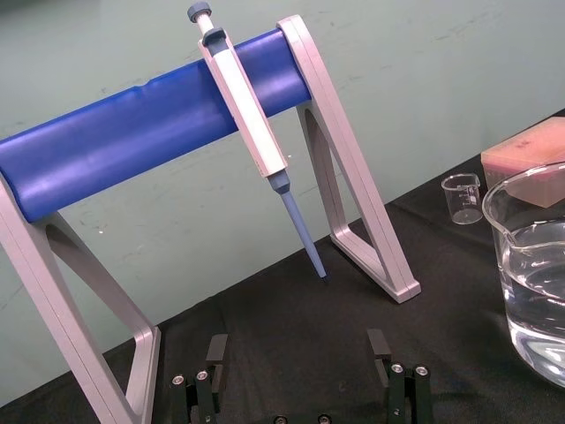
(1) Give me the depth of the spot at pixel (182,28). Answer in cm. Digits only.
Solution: 56.7
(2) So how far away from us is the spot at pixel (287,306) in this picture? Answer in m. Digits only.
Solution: 0.369
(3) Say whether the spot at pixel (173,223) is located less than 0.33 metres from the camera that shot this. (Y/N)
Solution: N
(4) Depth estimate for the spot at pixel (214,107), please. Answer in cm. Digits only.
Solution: 28.8
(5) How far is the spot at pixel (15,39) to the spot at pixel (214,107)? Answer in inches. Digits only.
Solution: 17.0
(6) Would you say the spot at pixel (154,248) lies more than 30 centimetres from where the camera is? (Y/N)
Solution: Y
